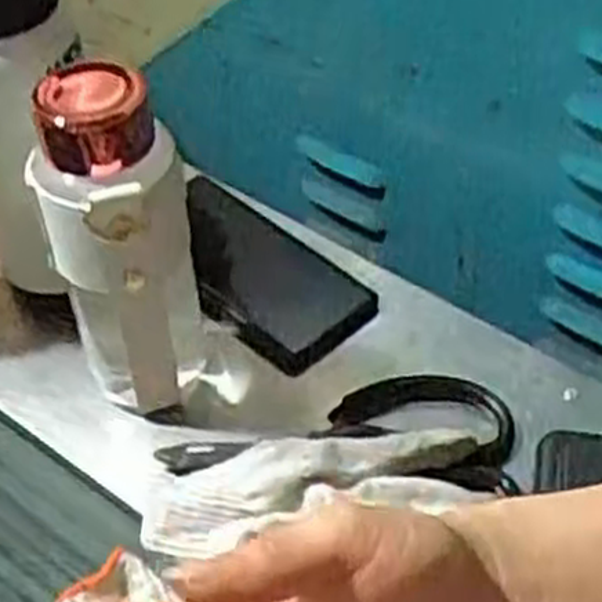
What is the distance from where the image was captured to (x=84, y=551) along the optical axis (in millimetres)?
586

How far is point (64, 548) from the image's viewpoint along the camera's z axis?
0.59 metres

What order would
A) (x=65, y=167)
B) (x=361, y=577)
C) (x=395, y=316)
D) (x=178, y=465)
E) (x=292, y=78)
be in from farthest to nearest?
(x=292, y=78) → (x=395, y=316) → (x=178, y=465) → (x=65, y=167) → (x=361, y=577)

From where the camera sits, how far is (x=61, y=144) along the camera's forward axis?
1.663 ft

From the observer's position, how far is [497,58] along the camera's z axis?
1.991 feet

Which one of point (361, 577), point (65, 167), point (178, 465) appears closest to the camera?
point (361, 577)

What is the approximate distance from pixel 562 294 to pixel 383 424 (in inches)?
6.52

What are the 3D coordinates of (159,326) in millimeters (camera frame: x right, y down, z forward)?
(-74, 14, 583)

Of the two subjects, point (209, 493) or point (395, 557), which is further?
point (209, 493)

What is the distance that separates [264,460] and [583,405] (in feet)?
0.61

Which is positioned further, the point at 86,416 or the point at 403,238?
the point at 403,238

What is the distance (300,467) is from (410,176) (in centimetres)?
26.1

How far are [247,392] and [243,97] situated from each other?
23.6 cm

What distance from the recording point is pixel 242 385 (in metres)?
0.63

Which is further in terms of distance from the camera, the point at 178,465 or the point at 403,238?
the point at 403,238

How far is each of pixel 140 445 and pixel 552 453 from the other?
0.729 ft

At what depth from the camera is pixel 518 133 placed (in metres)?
0.64

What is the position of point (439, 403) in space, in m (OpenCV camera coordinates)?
(0.077, 0.057, 0.609)

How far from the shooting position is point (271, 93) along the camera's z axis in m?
0.75

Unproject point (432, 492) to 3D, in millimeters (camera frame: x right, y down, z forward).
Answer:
(67, 97, 556)

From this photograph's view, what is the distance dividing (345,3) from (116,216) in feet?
0.71

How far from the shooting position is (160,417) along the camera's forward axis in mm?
616

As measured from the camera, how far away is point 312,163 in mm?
774
